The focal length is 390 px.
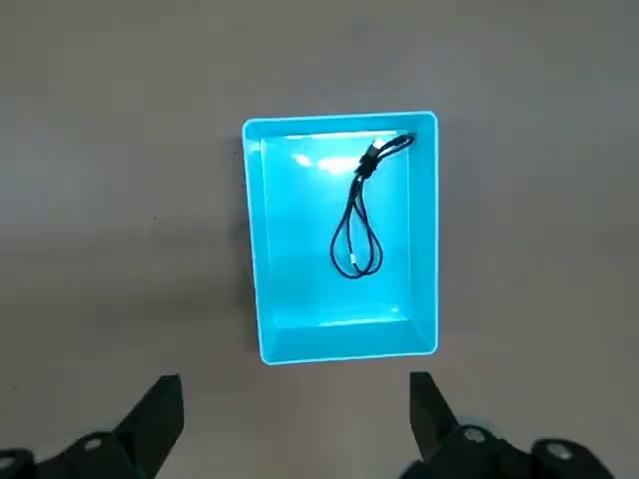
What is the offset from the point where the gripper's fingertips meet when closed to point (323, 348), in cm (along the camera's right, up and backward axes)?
(1.3, -9.8, -39.1)

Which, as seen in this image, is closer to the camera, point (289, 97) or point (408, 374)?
point (289, 97)

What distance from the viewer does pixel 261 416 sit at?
635mm

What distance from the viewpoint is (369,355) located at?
0.523 metres

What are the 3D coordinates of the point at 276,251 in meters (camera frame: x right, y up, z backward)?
(-0.069, -0.017, -0.595)

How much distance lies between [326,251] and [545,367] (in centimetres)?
41.6

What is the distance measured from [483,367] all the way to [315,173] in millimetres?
421

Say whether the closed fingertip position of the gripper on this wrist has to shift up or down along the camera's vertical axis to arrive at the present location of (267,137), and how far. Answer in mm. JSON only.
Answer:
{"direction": "up", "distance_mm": 205}

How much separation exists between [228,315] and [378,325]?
0.237 m

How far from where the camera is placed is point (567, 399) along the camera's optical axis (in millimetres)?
649

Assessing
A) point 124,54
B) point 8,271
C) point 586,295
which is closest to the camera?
point 124,54

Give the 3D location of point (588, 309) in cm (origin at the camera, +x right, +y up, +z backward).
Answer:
(43.7, -11.2, -62.5)

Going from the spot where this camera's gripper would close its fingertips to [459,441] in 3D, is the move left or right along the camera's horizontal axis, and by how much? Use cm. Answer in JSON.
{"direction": "right", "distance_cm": 4.3}

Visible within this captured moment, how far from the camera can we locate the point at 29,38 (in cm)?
53.3

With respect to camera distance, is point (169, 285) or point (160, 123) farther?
point (169, 285)

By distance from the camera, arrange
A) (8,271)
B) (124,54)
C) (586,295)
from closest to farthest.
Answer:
(124,54) → (8,271) → (586,295)

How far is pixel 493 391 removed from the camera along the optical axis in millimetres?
643

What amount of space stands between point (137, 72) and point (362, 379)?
57.8 cm

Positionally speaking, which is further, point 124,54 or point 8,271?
point 8,271

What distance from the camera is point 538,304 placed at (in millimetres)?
621

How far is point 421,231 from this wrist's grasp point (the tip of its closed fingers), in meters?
0.423

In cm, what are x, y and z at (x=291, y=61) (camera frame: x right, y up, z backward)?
(-4.3, 25.7, -55.0)

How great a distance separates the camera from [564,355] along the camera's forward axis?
2.089ft

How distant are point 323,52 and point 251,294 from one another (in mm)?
375

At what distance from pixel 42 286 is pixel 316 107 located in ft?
1.635

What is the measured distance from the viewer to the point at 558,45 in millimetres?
559

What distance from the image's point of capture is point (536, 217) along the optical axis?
59.8 cm
